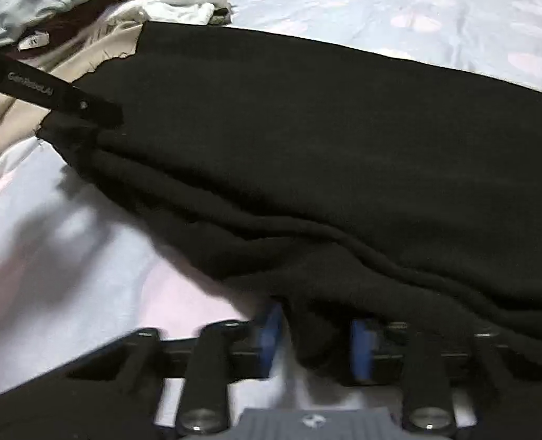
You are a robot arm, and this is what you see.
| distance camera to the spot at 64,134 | 27 centimetres. |
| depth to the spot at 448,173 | 19 centimetres. |
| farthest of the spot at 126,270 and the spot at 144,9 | The spot at 144,9. |
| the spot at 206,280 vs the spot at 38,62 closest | The spot at 206,280. |
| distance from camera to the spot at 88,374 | 7 centimetres. |
